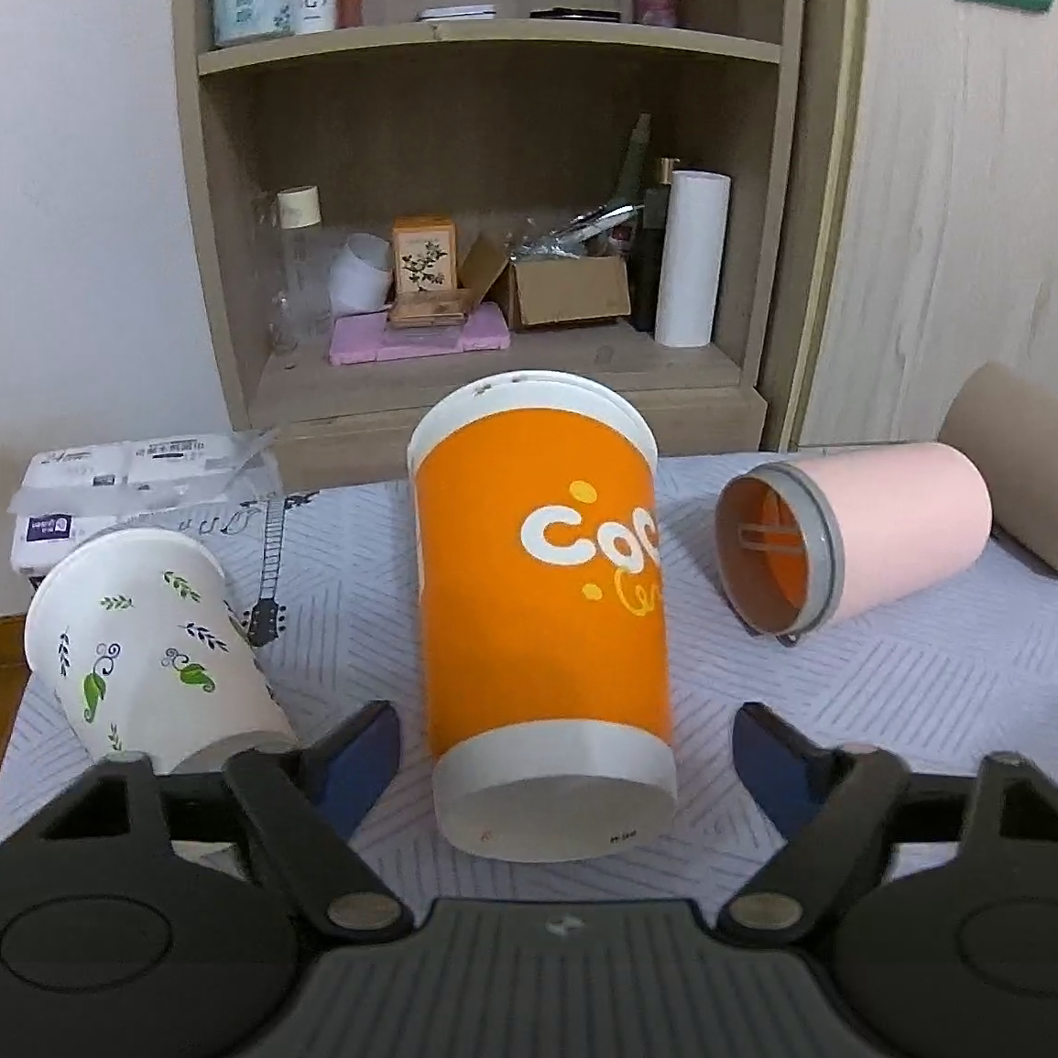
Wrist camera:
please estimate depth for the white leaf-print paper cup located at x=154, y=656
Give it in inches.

The camera is 6.1 inches from the white leaf-print paper cup located at x=154, y=656.

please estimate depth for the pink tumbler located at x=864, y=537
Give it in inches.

The camera is 8.5 inches from the pink tumbler located at x=864, y=537.

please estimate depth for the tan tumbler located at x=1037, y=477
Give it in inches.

The camera is 10.4 inches from the tan tumbler located at x=1037, y=477.

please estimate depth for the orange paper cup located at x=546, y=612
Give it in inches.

The camera is 6.5 inches from the orange paper cup located at x=546, y=612.

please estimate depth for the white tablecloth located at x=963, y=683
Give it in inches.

The camera is 9.0 inches from the white tablecloth located at x=963, y=683.

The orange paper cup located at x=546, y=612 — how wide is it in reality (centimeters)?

I'd put it at 6.7 centimeters.

